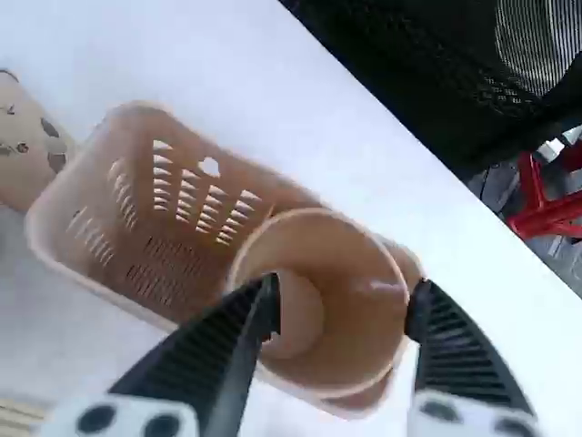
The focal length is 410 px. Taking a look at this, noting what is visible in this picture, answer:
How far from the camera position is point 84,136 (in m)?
0.298

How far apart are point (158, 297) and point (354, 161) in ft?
0.653

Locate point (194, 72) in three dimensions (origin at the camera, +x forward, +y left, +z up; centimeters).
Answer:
(33.8, 8.6, 12.0)

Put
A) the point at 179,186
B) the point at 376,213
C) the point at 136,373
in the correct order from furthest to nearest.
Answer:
the point at 376,213, the point at 179,186, the point at 136,373

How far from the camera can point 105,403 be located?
7.5 cm

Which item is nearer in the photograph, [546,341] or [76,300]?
[76,300]

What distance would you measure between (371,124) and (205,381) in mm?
334

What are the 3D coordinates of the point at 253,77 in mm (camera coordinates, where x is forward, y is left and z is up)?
(355, 39, 122)

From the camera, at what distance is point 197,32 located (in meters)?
0.347

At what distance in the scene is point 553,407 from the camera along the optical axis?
14.60 inches

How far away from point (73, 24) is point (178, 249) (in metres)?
0.192

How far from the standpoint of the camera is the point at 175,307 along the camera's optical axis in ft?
0.947

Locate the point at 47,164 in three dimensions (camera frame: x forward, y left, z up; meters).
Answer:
(0.282, 0.172, 0.037)

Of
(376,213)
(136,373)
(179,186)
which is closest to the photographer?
(136,373)

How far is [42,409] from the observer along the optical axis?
0.832 feet

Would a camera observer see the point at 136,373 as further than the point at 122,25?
No

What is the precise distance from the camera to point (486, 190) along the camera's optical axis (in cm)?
129.2

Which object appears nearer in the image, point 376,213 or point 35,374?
point 35,374

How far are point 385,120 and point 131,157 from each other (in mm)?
253

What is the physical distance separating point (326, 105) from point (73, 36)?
0.208m

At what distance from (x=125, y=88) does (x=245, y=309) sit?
26.4cm

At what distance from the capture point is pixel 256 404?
0.293m

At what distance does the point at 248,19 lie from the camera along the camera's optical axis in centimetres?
36.8
